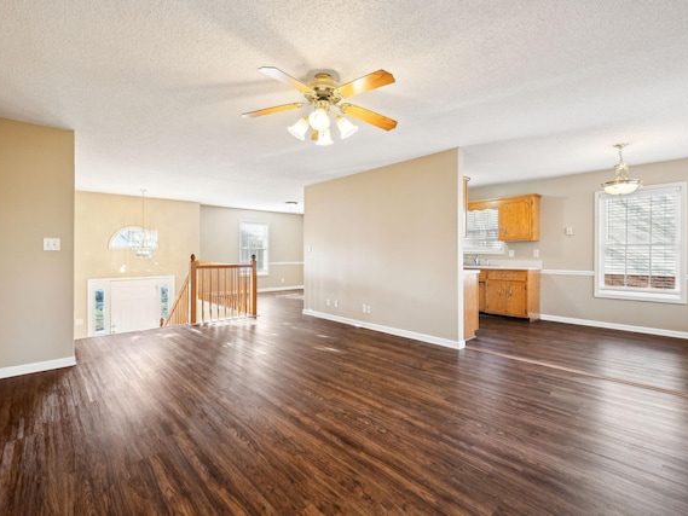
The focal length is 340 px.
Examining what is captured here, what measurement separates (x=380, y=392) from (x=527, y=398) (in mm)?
1209

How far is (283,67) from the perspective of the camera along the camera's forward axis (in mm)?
2369

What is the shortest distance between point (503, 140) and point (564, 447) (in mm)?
3170

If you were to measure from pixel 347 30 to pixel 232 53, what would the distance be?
2.57 ft

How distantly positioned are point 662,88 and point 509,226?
3588 millimetres

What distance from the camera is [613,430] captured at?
2.36 meters

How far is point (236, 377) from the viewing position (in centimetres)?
325

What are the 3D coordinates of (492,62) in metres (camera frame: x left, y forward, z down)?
(-1.01, 2.34, -1.33)

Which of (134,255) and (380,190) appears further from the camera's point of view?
(134,255)

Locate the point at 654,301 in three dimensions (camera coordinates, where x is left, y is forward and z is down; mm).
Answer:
(-4460, 5036, 627)

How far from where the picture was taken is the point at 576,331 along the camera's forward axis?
522 centimetres

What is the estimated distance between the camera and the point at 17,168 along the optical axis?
3.24 m

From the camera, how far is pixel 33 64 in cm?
232

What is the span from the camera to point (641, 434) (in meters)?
2.31

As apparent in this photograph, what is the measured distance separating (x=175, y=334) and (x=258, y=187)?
3.20 m

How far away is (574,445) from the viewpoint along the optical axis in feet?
7.11

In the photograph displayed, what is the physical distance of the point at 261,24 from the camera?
194cm

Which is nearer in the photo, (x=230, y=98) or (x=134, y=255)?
(x=230, y=98)

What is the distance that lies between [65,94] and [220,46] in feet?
5.44

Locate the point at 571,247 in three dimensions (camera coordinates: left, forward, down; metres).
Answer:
(-3.79, 5.82, -0.18)

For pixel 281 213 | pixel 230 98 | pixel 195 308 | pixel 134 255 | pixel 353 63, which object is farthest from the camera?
pixel 281 213

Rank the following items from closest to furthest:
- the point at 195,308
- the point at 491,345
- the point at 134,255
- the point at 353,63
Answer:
the point at 353,63
the point at 491,345
the point at 195,308
the point at 134,255

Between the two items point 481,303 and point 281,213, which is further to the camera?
point 281,213
